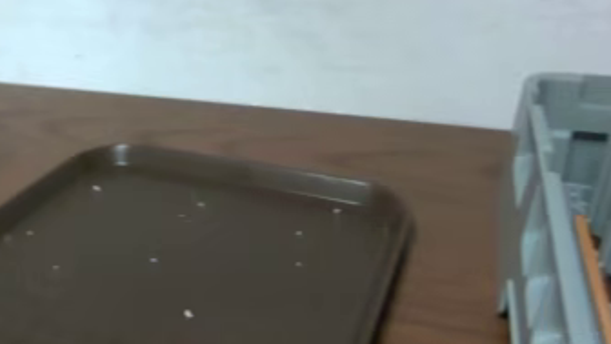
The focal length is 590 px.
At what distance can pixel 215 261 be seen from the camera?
0.40 metres

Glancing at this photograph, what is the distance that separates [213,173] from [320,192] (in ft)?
0.32

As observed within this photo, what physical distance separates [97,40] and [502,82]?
0.45 meters

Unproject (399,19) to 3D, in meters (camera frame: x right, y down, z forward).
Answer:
(0.088, -0.147, 0.584)

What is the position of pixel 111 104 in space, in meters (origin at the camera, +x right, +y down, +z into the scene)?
(-0.225, -0.078, 0.666)

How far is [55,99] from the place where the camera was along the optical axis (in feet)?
2.24

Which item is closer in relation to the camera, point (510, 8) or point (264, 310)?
point (264, 310)

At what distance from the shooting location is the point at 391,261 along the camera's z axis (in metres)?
0.40

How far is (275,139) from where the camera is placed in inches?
23.10

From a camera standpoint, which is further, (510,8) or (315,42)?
(315,42)

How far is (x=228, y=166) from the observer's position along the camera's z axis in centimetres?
51.0

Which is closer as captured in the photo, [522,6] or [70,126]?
[522,6]

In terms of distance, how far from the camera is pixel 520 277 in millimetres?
319

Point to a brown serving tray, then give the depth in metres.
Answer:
[142, 323], 0.349 metres

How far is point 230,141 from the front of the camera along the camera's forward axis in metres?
0.58

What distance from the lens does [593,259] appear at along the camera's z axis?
0.38m

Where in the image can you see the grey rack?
[540, 212]

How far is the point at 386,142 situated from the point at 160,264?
269mm

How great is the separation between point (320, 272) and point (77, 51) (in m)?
0.46
